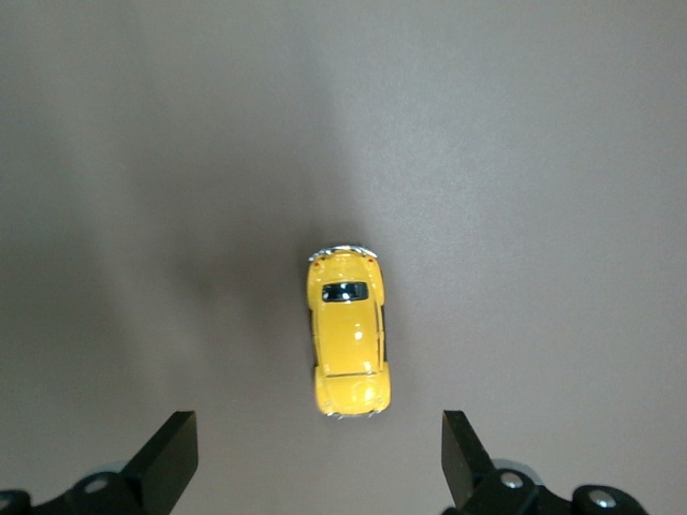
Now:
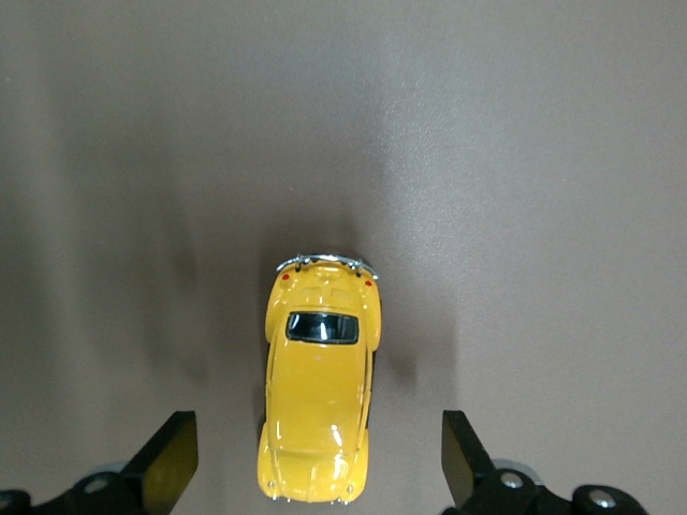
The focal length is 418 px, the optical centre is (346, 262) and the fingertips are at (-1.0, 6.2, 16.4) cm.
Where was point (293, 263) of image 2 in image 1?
[319, 255]
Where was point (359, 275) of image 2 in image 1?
[364, 256]
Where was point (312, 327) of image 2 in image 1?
[338, 294]
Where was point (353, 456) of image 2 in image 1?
[378, 376]
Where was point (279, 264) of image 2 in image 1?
[309, 256]
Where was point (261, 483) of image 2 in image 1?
[320, 405]
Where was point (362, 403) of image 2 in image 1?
[378, 339]
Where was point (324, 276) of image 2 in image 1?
[341, 259]
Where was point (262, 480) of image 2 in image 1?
[320, 403]
